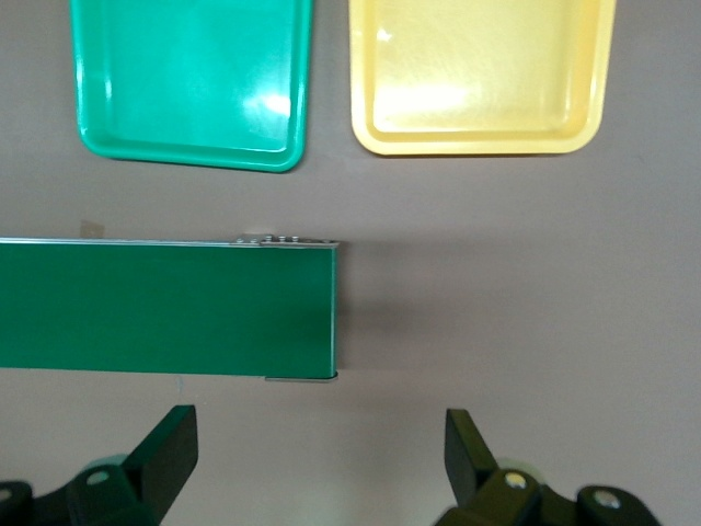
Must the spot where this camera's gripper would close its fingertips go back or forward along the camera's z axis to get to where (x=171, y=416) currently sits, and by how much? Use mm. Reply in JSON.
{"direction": "back", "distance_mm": 25}

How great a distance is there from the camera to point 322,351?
0.474 meters

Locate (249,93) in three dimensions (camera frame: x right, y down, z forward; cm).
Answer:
(-11.7, -19.3, 47.6)

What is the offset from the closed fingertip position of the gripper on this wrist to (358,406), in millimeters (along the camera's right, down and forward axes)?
(18, 128, 399)

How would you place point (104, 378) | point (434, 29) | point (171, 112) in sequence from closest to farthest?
point (434, 29) < point (171, 112) < point (104, 378)

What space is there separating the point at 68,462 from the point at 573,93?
81.2cm

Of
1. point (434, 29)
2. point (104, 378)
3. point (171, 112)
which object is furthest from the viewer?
point (104, 378)

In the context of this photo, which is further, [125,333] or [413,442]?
[413,442]

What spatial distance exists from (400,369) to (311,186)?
25.7 centimetres

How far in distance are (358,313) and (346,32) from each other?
1.061ft

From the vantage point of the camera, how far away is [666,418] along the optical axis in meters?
0.553

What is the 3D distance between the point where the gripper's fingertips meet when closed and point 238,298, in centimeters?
31.7

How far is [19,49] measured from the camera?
0.473m

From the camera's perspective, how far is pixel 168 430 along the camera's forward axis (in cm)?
13.0

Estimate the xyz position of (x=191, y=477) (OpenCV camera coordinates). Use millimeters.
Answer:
(-231, 302, 598)

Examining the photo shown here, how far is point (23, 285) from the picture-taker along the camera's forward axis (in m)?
0.462

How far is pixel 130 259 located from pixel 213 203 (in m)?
0.112

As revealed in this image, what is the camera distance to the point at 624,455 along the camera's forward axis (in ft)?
1.863

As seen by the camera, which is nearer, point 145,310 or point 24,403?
point 145,310

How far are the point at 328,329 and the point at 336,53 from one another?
0.997 ft

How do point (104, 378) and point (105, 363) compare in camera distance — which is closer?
point (105, 363)

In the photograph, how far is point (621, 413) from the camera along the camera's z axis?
1.818 ft

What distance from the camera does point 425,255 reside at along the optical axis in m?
0.513

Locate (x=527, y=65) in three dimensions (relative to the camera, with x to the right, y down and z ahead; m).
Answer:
(0.190, -0.218, 0.460)

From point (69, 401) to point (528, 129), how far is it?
685mm

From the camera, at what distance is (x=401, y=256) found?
20.25 inches

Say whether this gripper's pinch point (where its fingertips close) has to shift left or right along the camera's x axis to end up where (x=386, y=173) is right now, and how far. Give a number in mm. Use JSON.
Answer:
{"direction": "right", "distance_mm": 49}
